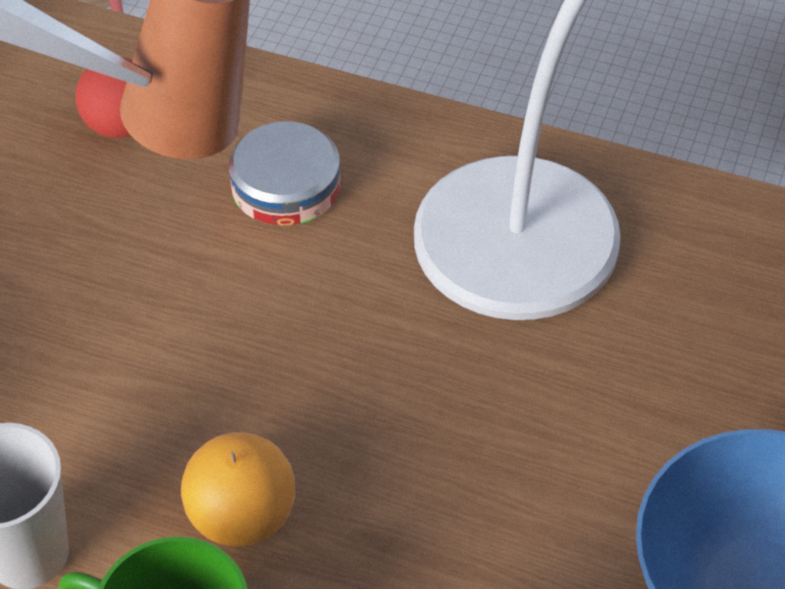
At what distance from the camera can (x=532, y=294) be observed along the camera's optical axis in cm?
115.9

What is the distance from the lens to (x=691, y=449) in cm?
103.0

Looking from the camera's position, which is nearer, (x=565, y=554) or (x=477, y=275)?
(x=565, y=554)

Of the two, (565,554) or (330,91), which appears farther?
(330,91)

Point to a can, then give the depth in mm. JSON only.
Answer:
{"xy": [284, 173], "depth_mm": 1211}

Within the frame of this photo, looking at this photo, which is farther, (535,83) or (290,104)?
(290,104)

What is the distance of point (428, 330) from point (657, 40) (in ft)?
4.61

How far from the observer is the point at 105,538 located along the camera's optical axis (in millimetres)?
1058

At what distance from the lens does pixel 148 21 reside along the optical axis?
89.2 centimetres

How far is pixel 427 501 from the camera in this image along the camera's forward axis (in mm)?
1074

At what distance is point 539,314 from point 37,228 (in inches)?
15.41

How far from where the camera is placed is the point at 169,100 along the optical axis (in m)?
0.91

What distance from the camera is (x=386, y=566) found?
1044 millimetres

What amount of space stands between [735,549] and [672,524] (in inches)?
1.86

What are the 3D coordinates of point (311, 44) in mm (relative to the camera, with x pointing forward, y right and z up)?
(2447, -124, 384)

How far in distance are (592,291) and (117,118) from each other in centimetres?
39.4

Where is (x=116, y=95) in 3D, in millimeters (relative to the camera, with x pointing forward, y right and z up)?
(1238, -215, 155)

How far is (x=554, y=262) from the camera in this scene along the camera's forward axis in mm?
1177
